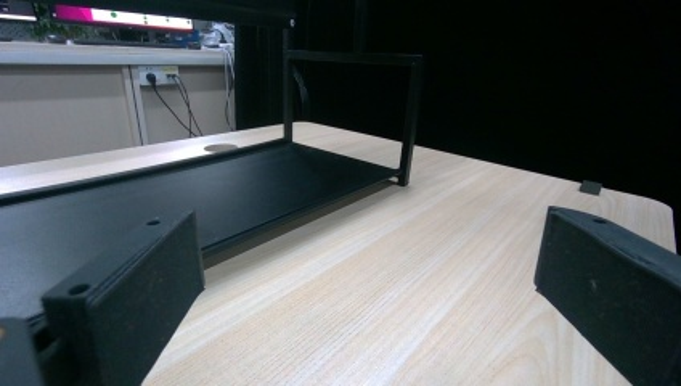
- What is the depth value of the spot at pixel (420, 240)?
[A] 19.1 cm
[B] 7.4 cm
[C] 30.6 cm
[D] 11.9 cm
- C
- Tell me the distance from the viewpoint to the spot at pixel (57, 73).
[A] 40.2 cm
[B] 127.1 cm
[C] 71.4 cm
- B
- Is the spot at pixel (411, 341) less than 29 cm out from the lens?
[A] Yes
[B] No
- A
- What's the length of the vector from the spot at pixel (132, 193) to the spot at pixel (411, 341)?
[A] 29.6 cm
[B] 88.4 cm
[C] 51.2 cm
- A
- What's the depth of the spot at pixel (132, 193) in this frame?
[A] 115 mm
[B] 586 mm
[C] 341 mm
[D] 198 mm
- C
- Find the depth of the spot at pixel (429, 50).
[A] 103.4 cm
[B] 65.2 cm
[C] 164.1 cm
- A
